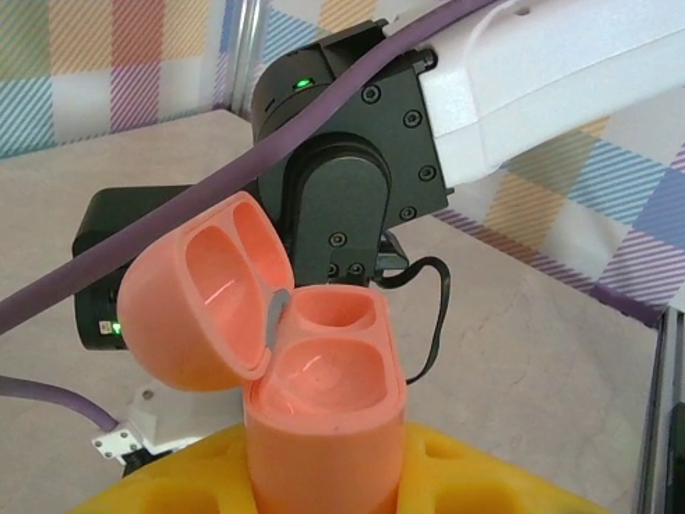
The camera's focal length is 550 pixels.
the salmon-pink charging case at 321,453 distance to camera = 63 mm
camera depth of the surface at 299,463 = 64 mm
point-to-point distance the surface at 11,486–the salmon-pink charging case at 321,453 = 342 mm
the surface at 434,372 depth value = 503 mm
